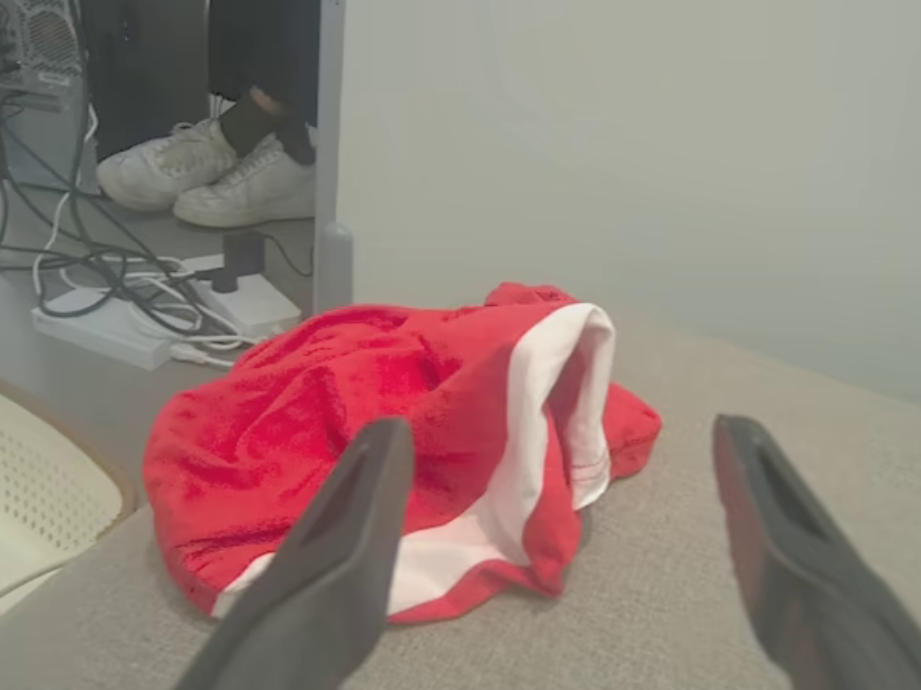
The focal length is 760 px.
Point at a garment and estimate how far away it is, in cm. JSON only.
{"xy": [491, 373], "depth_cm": 25.3}
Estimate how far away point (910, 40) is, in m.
0.595
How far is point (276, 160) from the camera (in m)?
1.450
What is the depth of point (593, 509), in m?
0.307
